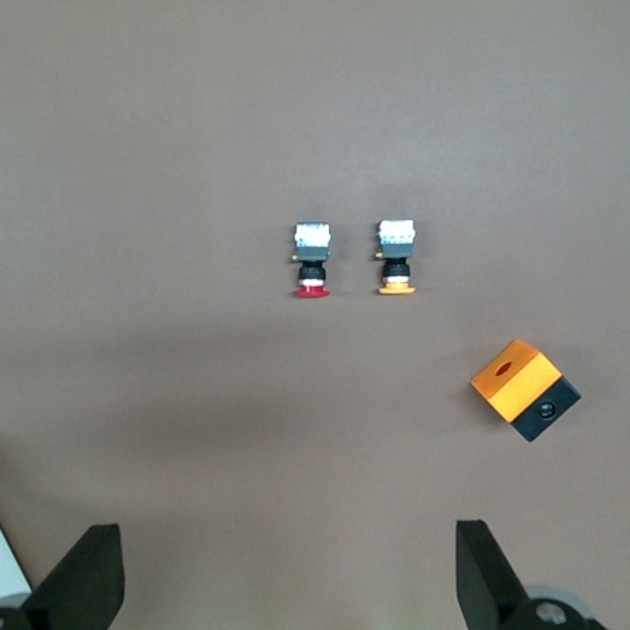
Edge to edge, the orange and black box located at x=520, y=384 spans 8.8 centimetres.
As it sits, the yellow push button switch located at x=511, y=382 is 7.7 centimetres tall.
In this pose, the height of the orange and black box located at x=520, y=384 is 7.7 centimetres.
